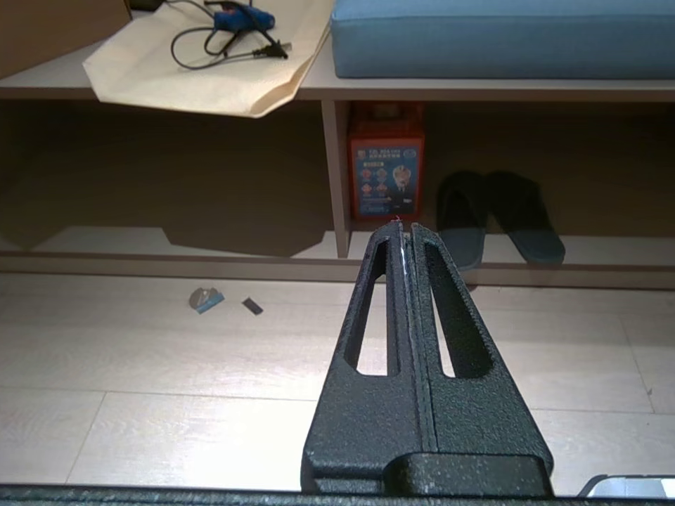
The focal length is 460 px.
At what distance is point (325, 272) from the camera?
91.7 centimetres

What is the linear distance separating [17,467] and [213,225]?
20.44 inches

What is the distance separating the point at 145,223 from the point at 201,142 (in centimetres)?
26.8

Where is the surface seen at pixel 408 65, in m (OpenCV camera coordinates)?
(0.096, -0.252, 0.609)

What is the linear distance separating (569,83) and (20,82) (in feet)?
2.550

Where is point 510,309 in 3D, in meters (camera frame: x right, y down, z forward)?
(0.334, 0.110, 0.860)

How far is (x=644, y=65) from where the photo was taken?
0.573m

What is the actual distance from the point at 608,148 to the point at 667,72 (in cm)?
48.5

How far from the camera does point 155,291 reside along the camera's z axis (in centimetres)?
95.6

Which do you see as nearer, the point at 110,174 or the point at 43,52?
the point at 43,52

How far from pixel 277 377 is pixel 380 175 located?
41.5 cm

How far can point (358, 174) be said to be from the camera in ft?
2.831

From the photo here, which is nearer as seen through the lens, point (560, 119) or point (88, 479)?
point (88, 479)

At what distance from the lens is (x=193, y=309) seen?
91.8 cm

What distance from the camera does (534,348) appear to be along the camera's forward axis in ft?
2.640

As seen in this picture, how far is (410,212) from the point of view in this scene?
914mm

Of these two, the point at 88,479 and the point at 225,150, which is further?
the point at 225,150

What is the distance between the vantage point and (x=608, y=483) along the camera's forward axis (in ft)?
1.412

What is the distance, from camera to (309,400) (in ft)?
2.530

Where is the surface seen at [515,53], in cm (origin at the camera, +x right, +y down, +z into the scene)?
(23.3, -26.1, 58.1)

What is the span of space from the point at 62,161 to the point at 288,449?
0.889m
